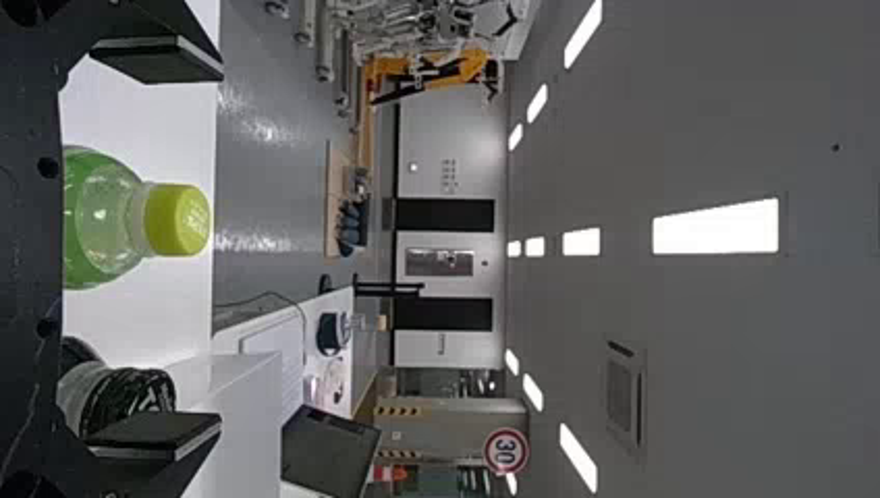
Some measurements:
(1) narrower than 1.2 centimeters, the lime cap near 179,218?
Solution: No
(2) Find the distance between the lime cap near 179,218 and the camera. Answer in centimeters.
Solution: 17
